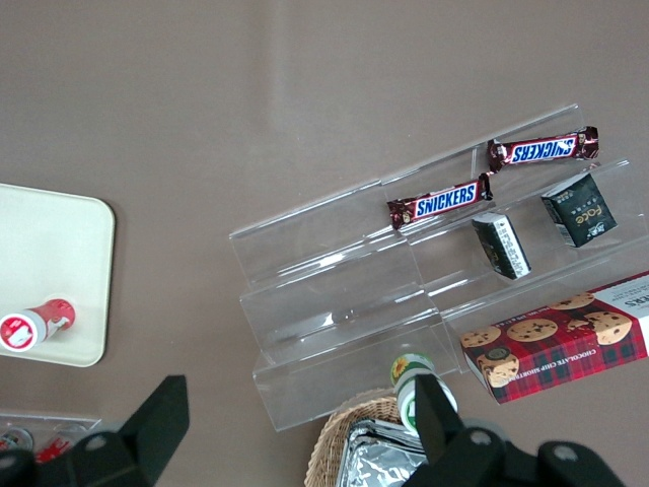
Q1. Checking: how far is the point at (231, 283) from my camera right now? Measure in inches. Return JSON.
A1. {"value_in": 23}

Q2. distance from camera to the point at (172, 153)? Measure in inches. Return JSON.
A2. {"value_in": 22}

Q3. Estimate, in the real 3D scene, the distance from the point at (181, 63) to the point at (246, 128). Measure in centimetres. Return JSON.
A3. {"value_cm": 12}

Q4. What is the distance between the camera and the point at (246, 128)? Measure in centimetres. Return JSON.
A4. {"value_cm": 56}

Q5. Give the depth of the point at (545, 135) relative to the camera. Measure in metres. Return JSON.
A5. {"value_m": 0.55}

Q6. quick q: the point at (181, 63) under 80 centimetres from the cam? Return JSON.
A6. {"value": true}

